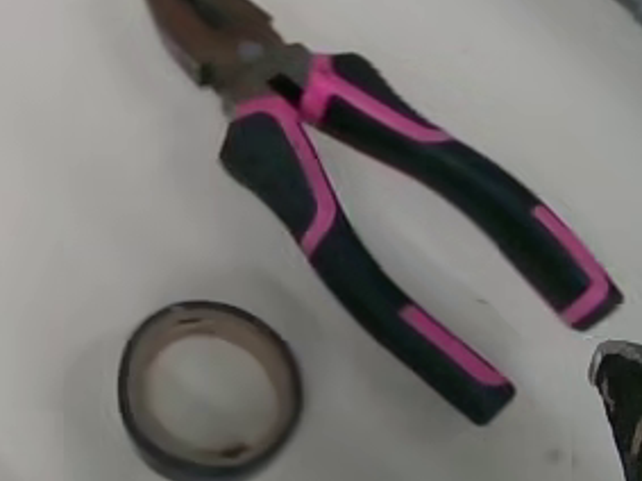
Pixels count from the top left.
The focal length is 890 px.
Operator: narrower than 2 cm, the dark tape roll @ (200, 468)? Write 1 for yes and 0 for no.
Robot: 0
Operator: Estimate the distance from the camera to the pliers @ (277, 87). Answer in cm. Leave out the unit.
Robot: 23.2
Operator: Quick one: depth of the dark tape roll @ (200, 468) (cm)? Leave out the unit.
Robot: 19.9
